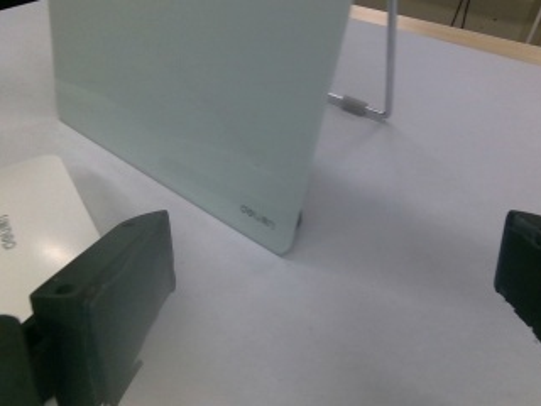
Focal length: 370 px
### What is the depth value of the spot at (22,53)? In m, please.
0.373m

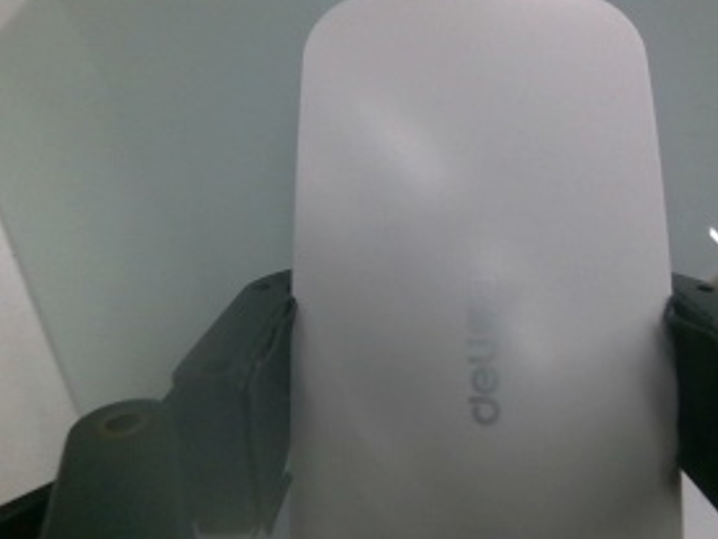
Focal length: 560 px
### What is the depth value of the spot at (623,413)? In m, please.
0.080m

